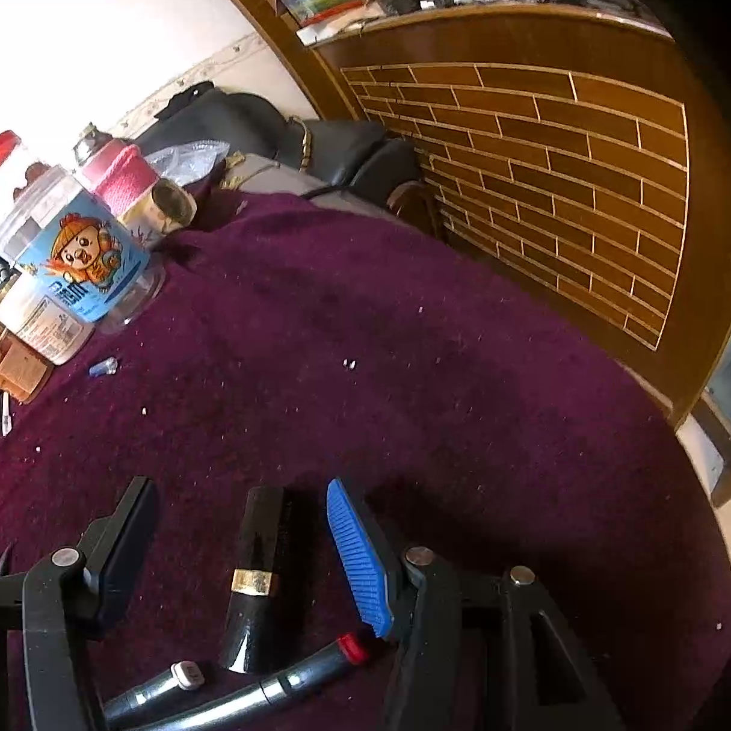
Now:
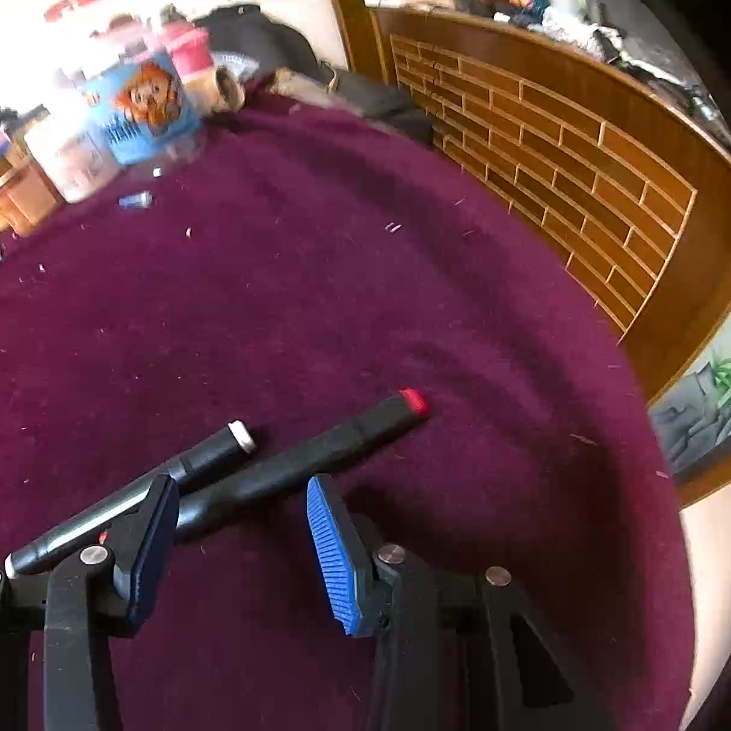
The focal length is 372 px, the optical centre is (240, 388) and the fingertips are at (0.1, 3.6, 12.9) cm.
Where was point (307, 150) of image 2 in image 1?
[242, 273]
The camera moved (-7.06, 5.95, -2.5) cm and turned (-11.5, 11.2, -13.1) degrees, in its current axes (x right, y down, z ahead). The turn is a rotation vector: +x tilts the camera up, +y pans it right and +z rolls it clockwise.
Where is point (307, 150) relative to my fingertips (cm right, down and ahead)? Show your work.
In image 1: (242, 273)
Lens distortion: too large to triangulate
Depth ≈ 24.9 cm
Right of the camera ≈ 5.3 cm
Down from the camera ≈ -19.0 cm
From the fingertips = (right, down, depth) - fingertips = (5.3, -19.0, 24.9) - (0.1, 3.6, 12.9) = (5.2, -22.6, 12.0) cm
If I closed now, would that point be between the fingertips? no
